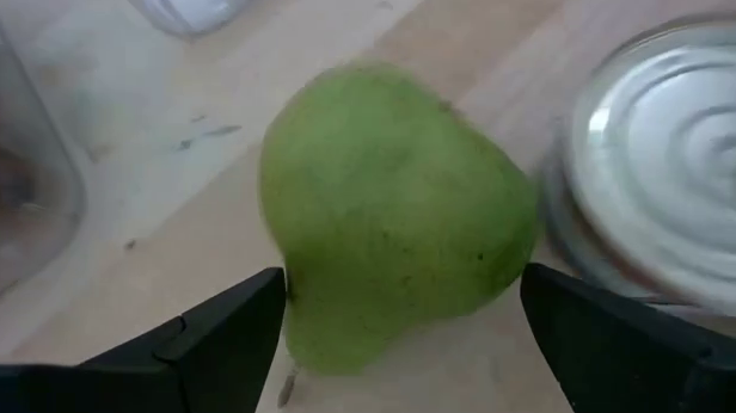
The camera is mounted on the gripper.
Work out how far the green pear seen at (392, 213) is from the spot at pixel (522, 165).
7.5 cm

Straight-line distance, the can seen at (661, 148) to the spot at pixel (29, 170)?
26.7 cm

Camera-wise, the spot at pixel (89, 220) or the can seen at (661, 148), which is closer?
the can seen at (661, 148)

